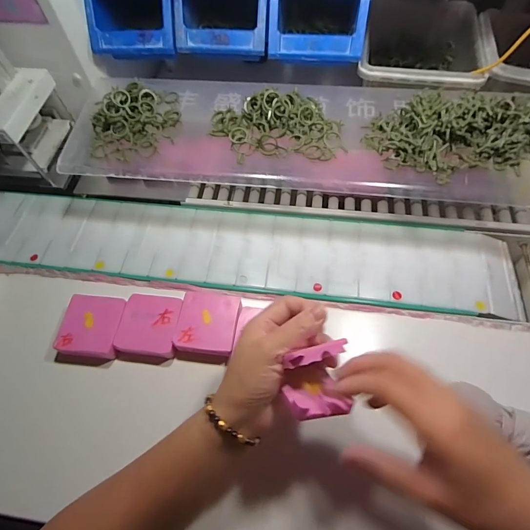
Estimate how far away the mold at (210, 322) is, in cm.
40.7
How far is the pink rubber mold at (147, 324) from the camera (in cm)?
41.0
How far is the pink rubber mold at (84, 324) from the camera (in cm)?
41.3
